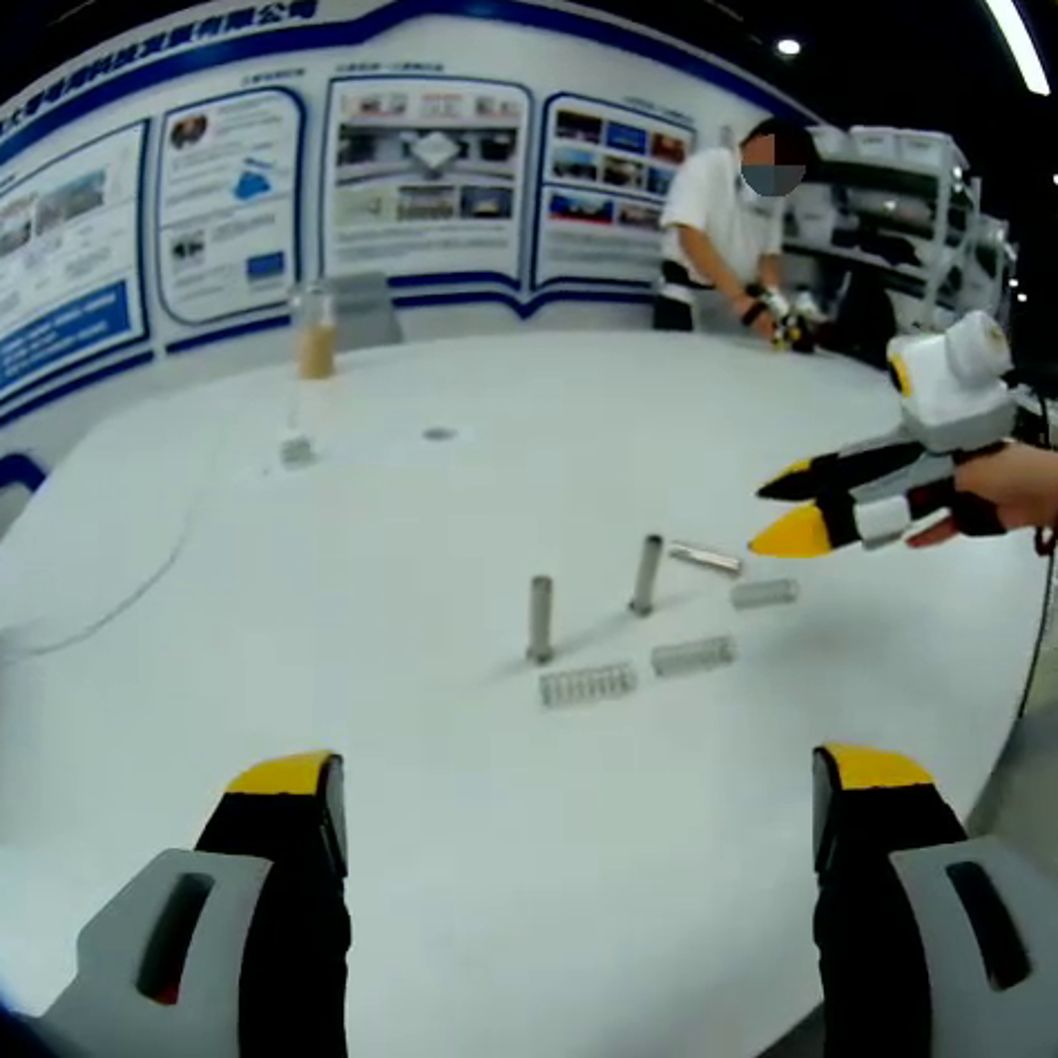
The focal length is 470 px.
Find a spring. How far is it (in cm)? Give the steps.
Location: (594, 684)
Edges: (540, 692), (638, 678)
Size in the image = √((638 - 540)² + (692 - 678)²) = 99 px
Physical size ≈ 5.7 cm
Distance = focal length · physical size / size in the image = 470 · 5.7 / 99 = 27.1 cm
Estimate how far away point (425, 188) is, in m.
1.602
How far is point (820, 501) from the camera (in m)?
0.254
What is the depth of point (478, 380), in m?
0.726
